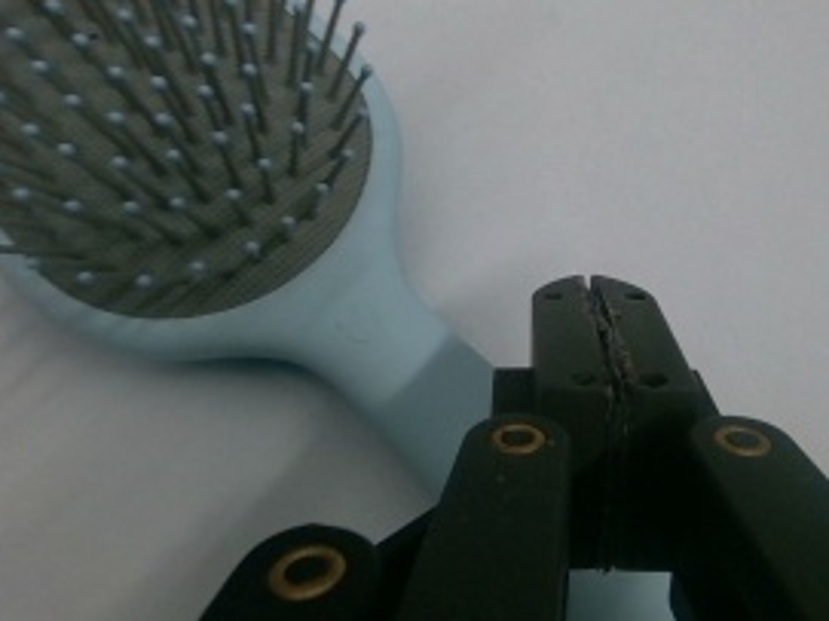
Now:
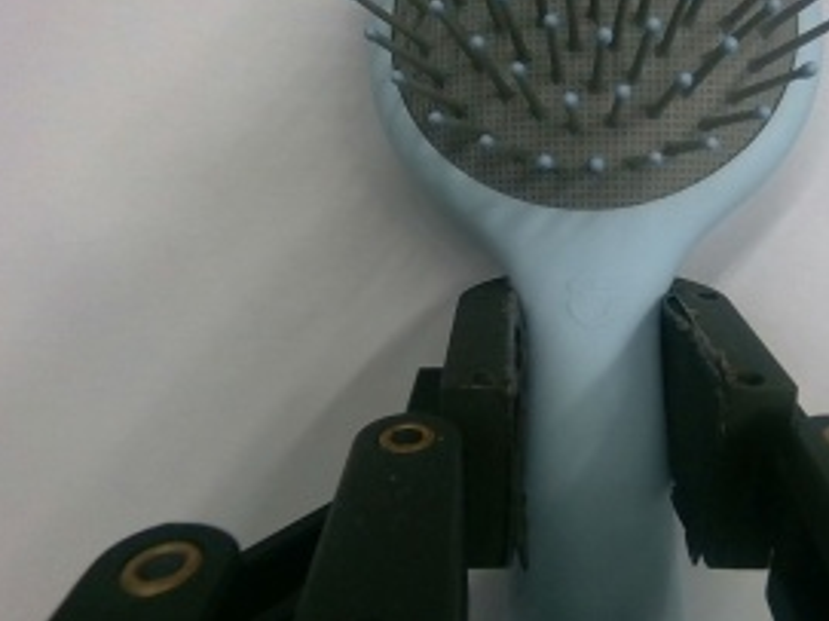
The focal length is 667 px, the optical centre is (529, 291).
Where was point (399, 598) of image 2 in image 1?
on the gripper
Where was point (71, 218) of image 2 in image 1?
out of view
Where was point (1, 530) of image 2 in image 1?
out of view
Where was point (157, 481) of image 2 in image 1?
out of view
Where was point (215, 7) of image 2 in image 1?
out of view
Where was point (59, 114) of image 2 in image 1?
out of view
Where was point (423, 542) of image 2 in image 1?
on the gripper
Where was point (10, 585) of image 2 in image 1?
out of view
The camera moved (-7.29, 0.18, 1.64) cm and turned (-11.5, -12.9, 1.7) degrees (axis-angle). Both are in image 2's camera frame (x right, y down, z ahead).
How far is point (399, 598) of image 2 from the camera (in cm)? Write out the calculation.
In image 1: it moves with the camera, so can't triangulate
Depth ~ 5.1 cm
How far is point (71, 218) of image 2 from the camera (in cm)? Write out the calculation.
In image 1: out of view, so can't triangulate
Depth ~ 12.2 cm
